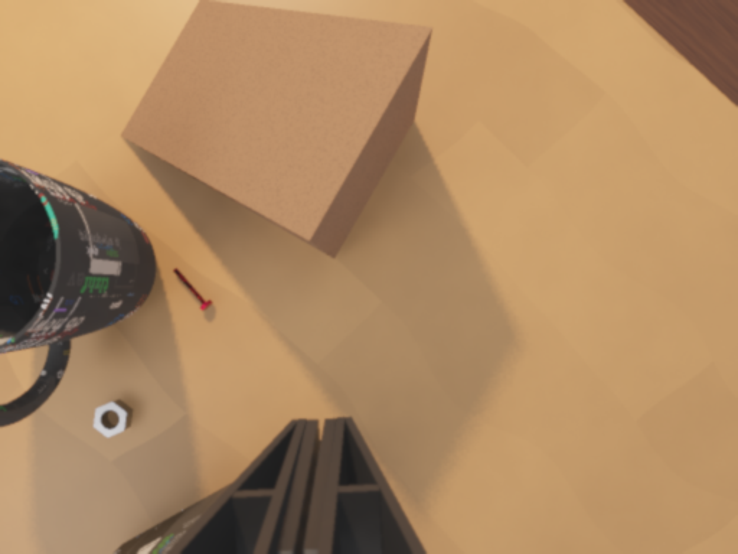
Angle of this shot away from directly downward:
2°
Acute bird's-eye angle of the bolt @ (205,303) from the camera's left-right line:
48°
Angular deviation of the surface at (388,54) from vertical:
52°
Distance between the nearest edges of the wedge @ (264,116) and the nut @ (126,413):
4.8 inches
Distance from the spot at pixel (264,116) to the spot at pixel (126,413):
6.7 inches
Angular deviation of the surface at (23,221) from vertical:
6°
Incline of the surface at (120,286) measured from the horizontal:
87°
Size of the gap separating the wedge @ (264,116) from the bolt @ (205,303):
1.8 inches
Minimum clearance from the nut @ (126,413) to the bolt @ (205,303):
2.5 inches
